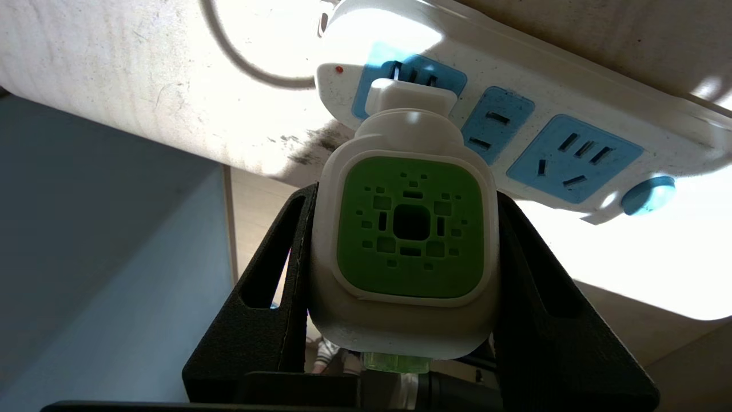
1. does the camera sit more than 77 mm from the power strip near (515, 123)
True or false?
True.
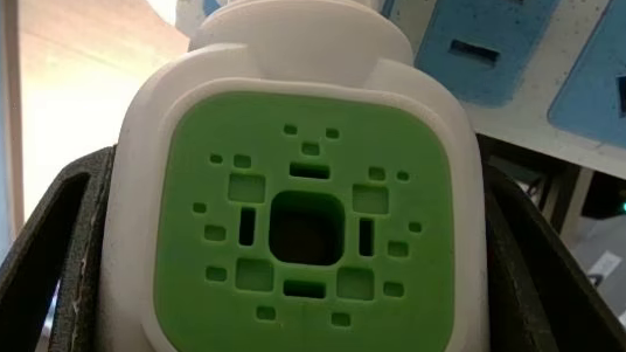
2. does the camera sit more than 70 mm from the spot at pixel (216, 102)
True or false?
True.
